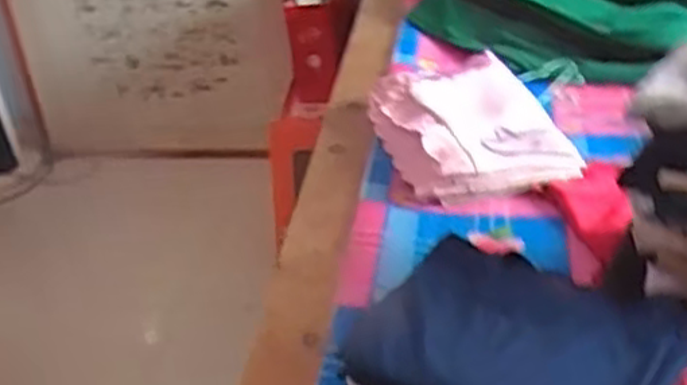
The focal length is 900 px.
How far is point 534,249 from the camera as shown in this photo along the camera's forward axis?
115.8 centimetres

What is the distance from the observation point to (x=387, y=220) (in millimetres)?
1221

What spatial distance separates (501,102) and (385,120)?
0.179 metres

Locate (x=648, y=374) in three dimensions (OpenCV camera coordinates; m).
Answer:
(0.281, 0.168, 0.804)

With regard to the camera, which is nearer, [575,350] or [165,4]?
[575,350]

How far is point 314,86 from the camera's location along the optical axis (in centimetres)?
247.6

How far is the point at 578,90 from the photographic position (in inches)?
58.33

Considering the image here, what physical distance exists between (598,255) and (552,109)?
0.382m

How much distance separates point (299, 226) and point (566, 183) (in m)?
0.376

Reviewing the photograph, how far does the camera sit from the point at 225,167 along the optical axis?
2854 millimetres

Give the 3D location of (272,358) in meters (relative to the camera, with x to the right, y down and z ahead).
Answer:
(-0.077, 0.182, 0.982)

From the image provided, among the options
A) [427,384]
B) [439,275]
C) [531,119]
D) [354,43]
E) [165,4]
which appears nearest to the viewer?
[427,384]

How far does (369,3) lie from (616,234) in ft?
3.070

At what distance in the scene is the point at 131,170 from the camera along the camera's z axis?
2562 mm

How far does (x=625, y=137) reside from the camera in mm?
1328

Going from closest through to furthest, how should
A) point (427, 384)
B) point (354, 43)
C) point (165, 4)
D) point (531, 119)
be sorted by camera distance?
point (427, 384)
point (531, 119)
point (354, 43)
point (165, 4)

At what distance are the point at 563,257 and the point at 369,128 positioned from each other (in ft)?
1.326

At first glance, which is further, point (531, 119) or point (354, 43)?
point (354, 43)

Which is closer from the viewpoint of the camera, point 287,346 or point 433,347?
point 433,347

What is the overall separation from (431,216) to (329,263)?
0.517 ft

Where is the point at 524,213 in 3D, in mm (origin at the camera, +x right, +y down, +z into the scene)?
(251, 29, 1232)

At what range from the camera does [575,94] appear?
148.0 centimetres

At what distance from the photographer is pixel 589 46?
159.6 centimetres
